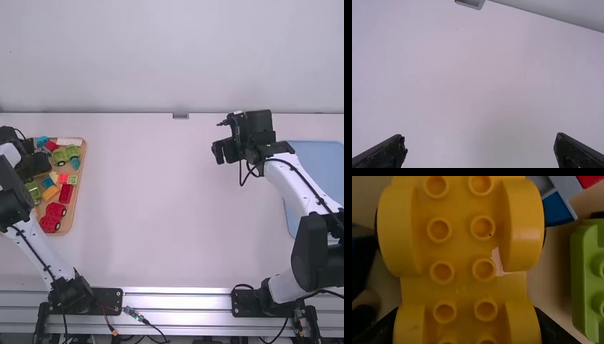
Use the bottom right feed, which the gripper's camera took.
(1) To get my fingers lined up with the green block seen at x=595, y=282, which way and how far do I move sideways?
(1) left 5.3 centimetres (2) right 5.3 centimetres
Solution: 2
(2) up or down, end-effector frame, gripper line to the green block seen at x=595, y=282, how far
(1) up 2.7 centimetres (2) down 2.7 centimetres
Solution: 1
